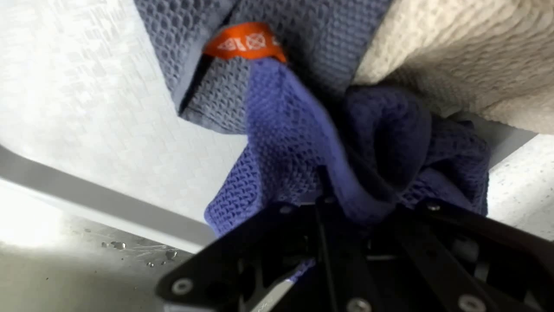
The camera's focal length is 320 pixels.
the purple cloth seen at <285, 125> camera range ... 141 mm.
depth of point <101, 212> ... 219 mm.
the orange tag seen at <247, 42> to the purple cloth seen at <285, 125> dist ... 39 mm.
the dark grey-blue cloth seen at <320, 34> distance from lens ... 123 mm.
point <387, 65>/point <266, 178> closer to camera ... Point <387, 65>.
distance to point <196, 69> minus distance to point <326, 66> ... 21 mm.
